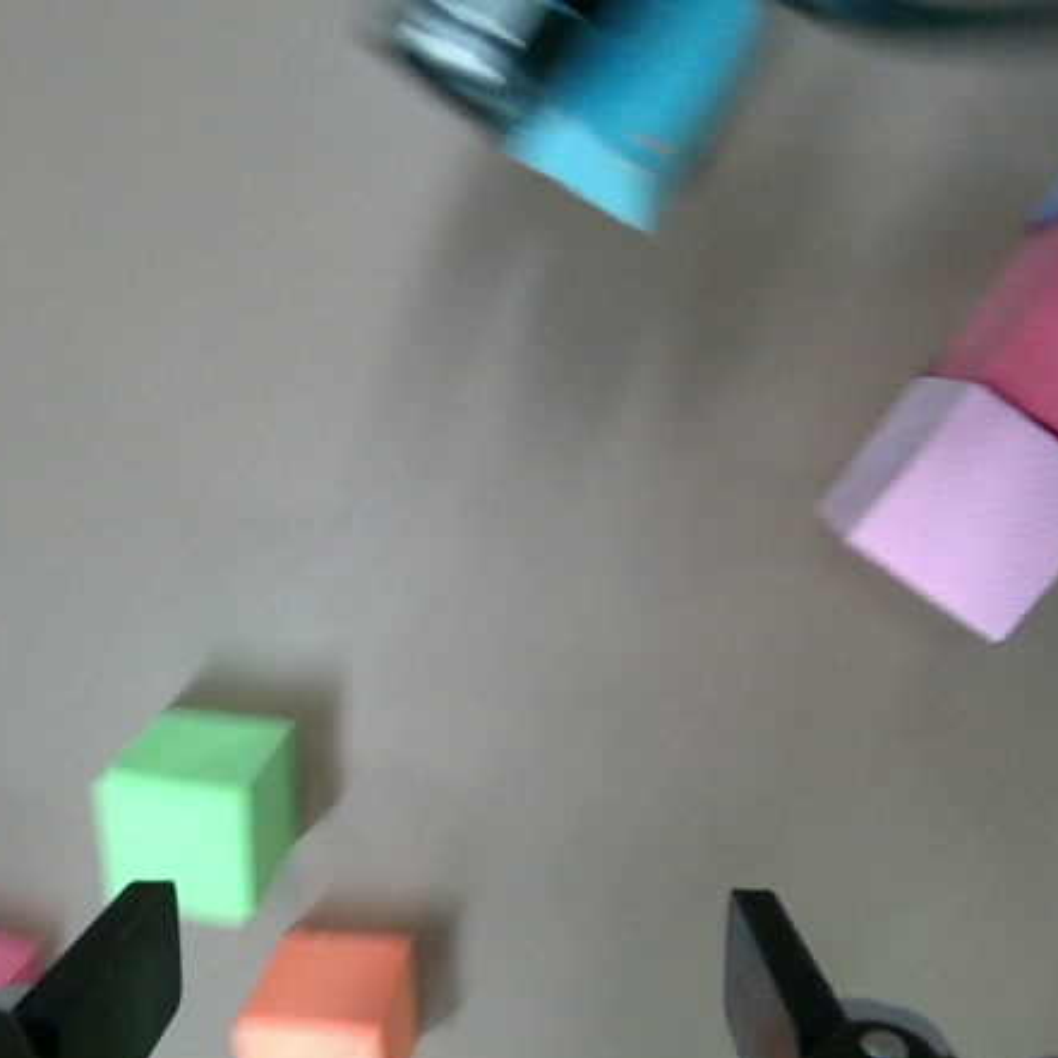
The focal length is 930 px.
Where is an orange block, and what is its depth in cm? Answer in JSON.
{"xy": [327, 1025], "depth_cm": 38.7}
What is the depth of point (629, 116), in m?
0.219
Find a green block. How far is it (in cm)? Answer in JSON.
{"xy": [200, 797], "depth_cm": 35.4}
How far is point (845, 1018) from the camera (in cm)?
11.5
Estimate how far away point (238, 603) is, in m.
0.393
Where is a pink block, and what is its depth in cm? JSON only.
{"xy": [963, 497], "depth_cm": 29.3}
